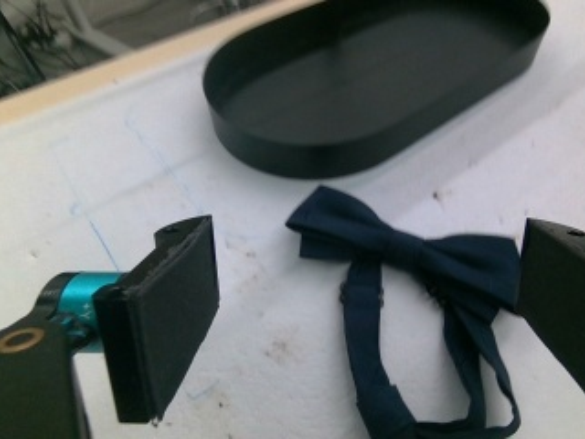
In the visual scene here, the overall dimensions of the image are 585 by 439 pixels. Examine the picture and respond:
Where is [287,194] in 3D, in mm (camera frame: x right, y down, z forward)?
(-2, -15, 243)

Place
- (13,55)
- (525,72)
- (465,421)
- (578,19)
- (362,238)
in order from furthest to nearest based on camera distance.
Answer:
1. (13,55)
2. (578,19)
3. (525,72)
4. (362,238)
5. (465,421)

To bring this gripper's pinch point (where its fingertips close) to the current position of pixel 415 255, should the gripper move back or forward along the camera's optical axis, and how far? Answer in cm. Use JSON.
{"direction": "forward", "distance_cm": 7.8}

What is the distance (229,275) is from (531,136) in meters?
0.220

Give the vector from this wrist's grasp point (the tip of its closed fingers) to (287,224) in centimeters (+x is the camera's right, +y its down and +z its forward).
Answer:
(-2.1, -0.5, 8.3)

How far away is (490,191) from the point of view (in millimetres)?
232

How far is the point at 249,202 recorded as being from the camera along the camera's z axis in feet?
0.796

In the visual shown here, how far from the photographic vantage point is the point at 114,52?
4.943 ft

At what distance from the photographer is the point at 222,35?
391 mm

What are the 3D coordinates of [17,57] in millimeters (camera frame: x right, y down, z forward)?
(-879, -520, 1350)

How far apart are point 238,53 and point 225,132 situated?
9.0cm

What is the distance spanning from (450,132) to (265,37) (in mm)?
163

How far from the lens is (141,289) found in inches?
2.71

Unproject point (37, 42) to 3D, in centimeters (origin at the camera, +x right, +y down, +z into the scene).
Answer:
(-100.0, -69.6, 165.0)

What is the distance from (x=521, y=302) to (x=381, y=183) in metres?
0.149

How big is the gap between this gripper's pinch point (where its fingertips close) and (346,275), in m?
0.097

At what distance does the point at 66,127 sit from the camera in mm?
300

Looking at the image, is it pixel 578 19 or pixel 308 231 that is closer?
pixel 308 231

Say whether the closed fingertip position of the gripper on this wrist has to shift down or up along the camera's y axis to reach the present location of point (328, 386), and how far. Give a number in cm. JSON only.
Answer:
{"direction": "down", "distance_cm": 6.6}

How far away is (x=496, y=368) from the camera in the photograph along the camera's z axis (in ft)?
0.504

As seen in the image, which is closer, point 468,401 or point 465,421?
point 465,421

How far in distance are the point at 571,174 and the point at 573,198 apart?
0.068 feet

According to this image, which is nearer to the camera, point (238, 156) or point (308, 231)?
point (308, 231)

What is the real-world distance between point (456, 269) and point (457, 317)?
0.022 metres

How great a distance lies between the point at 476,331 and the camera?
168 mm

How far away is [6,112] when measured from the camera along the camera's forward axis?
0.341 m

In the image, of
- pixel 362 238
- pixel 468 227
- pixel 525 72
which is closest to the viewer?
pixel 362 238
